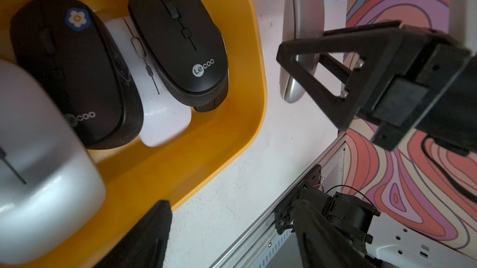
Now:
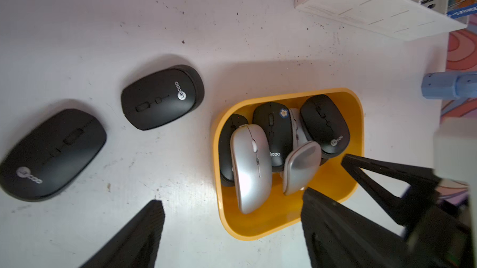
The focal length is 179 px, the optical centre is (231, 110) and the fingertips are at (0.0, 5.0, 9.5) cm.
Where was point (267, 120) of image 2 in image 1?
[40, 45]
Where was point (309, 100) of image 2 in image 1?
out of view
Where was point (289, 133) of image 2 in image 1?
[107, 66]
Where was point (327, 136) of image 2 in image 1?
[186, 59]
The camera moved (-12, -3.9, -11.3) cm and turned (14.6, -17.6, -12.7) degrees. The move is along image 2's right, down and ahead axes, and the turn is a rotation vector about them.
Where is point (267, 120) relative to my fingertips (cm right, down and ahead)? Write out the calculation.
In image 1: (40, 45)
Lens distortion: small
Without the rotation = (40, 45) rotated by (-14.6, 17.6, 12.7) degrees = (147, 77)
Shift in x = 147 - 267 = -120 px
Pixels from centre = 147 - 231 = -84 px
Depth = (focal length * move right - pixels from centre * move ahead) / shift = (179 * (-12) - (-84) * (-11.3)) / (-120) = (-2148 - 949.2) / (-120) = -3097.2 / (-120) = 25.8 cm
Right of the camera = (x - centre x) * depth / focal length = (267 - 231) * 25.8 / 179 = 5.2 cm
Down from the camera = (y - centre y) * depth / focal length = (120 - 110) * 25.8 / 179 = 1.4 cm
Offset = (right, down, depth) - fingertips = (5.2, 1.4, 25.8) - (0.0, 5.0, 9.5) = (5.2, -3.6, 16.3) cm
Would the fingertips close on that exact spot? no
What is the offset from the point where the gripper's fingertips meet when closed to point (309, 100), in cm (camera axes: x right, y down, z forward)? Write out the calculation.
In image 1: out of view, so can't triangulate
Depth: about 26.9 cm
Right of the camera: about 11.7 cm
Down from the camera: about -1.3 cm
Offset = (right, down, depth) - fingertips = (11.7, -1.3, 26.9) - (0.0, 5.0, 9.5) = (11.7, -6.3, 17.4) cm
Would the fingertips close on that exact spot? no
